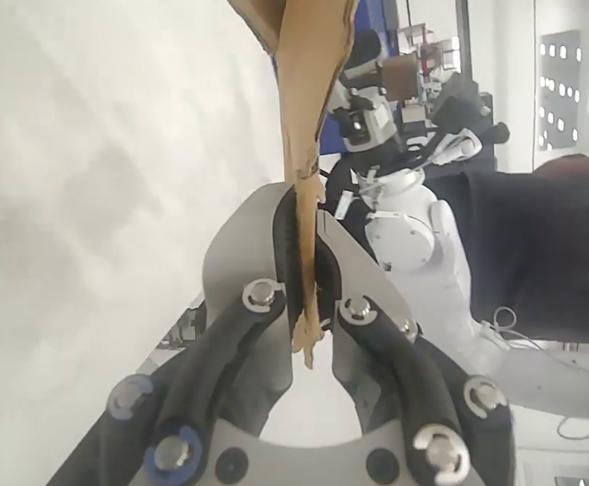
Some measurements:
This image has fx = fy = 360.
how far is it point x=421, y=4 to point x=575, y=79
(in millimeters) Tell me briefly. In the real scene, point x=421, y=4 and point x=575, y=79 are separated by 3062 millimeters, point to point.
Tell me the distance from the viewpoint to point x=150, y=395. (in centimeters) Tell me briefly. Measured from the camera, point x=150, y=395 is 7.4 centimeters away.
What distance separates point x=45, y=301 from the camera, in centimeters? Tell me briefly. The distance from the camera to point x=45, y=301 is 22.7 centimeters.
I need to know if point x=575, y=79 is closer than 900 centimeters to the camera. yes
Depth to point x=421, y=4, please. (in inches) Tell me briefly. The estimated depth of point x=421, y=4 from the camera is 198.3 inches.
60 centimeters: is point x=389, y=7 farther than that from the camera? yes
